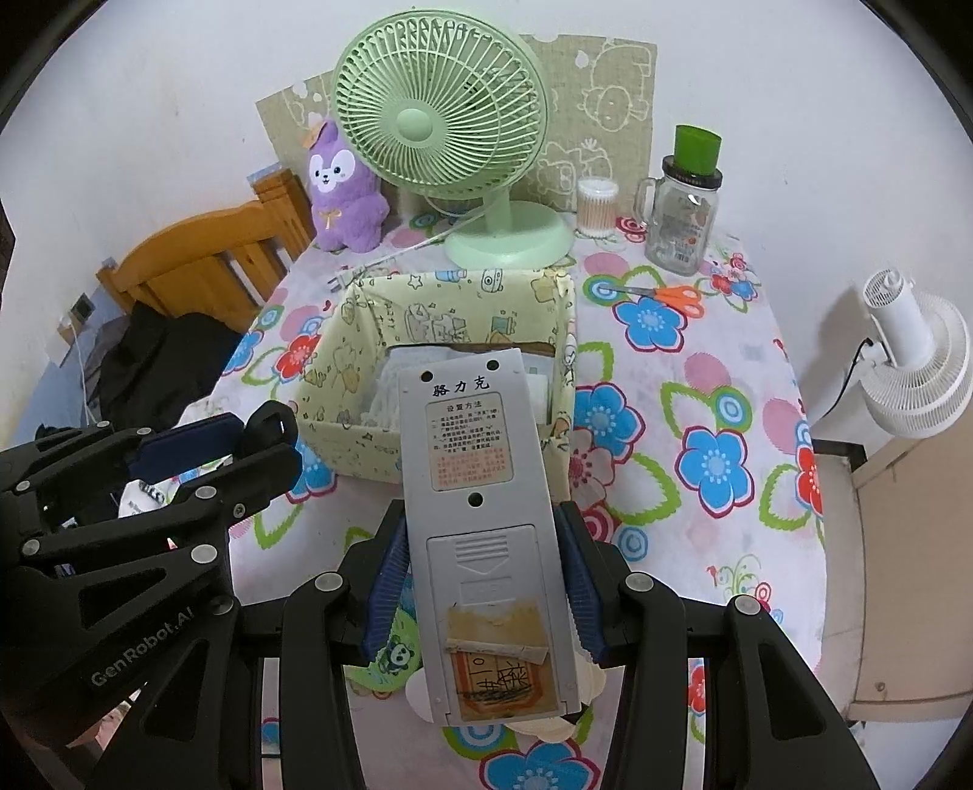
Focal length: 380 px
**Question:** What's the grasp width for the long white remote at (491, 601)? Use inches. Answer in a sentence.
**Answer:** The estimated width of the long white remote at (491, 601) is 1.6 inches.

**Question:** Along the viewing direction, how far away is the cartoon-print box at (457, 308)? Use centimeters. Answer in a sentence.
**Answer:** Seen from the camera, the cartoon-print box at (457, 308) lies at a depth of 31.6 centimeters.

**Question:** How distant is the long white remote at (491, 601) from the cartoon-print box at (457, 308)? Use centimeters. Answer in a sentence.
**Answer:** In the real scene, the cartoon-print box at (457, 308) and the long white remote at (491, 601) are separated by 26.6 centimeters, point to point.

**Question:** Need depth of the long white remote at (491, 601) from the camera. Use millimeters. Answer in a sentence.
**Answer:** The estimated depth of the long white remote at (491, 601) from the camera is 94 millimeters.

